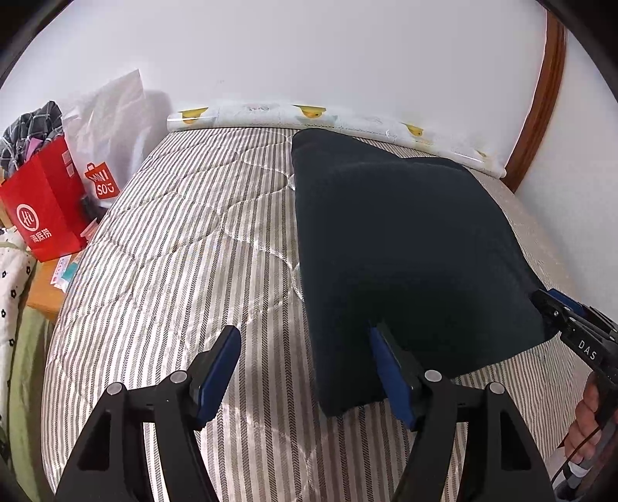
From this vantage point, how far off is the spot at (142,350)? No need to be exact. Write numbers in words. one hundred forty-two millimetres
Point to a duck-print roll. (309,114)
Point to the striped bed. (186,248)
Estimate how far from the lens the spot at (269,249) is. No need to be exact. Write numbers in words. two hundred eighteen millimetres
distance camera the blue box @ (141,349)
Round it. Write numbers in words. blue box not found
